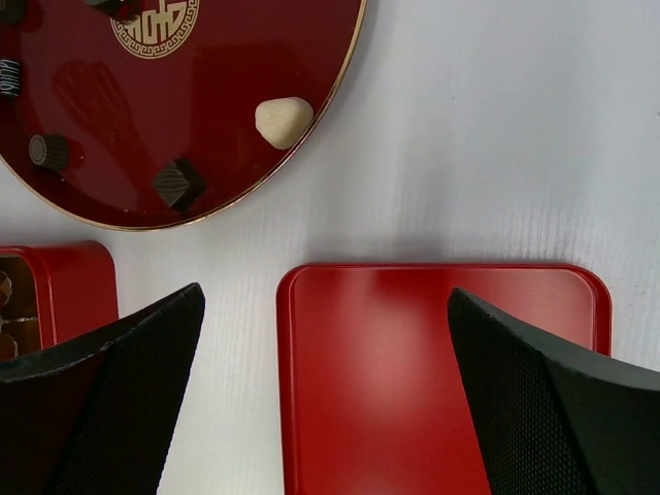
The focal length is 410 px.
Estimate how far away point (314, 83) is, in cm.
24.0
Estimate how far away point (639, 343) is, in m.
0.21
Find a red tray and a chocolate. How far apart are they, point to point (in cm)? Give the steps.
Red tray: pixel (376, 422), depth ≈ 25.2 cm
Chocolate: pixel (177, 183), depth ≈ 25.5 cm
Difference in the image plane ≈ 19.6 cm
Depth difference = 25.5 − 25.2 = 0.3 cm
Straight-line distance = √(difference in the image plane² + depth difference²) = √(19.6² + 0.3²) = 19.6 cm
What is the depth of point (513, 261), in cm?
22.6
